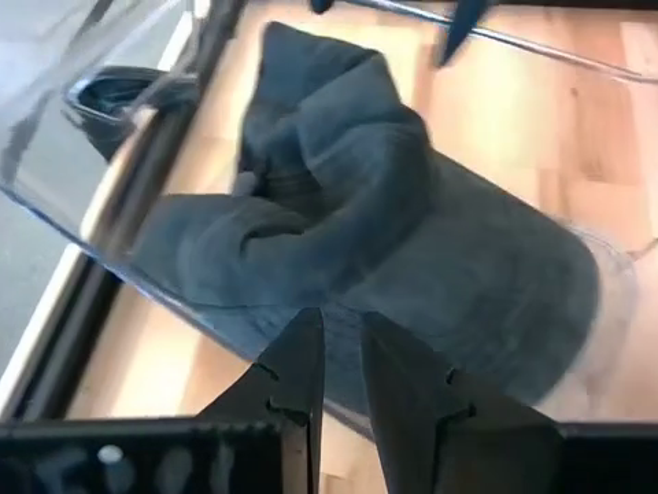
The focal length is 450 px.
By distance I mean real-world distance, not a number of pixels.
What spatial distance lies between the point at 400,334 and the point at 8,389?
0.663 ft

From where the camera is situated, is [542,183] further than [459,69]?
No

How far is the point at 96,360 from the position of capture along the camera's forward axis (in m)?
0.217

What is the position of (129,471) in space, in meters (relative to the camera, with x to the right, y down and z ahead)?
(-0.017, 0.019, 0.036)

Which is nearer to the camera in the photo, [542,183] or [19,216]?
[542,183]

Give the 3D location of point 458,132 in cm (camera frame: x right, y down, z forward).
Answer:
(7.9, -7.0, 27.5)

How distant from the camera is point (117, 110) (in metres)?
0.273

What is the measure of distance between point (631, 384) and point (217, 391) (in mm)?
188

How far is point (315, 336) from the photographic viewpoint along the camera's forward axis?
0.088 m

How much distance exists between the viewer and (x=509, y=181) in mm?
256

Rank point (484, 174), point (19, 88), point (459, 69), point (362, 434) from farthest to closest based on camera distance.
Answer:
point (19, 88)
point (459, 69)
point (484, 174)
point (362, 434)

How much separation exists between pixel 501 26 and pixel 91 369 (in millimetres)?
338

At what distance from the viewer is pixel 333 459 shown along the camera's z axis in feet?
0.632

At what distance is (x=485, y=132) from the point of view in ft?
0.899

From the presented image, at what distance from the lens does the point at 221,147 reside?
0.918 feet

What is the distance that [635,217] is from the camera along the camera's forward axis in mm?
242

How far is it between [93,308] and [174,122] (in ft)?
0.414
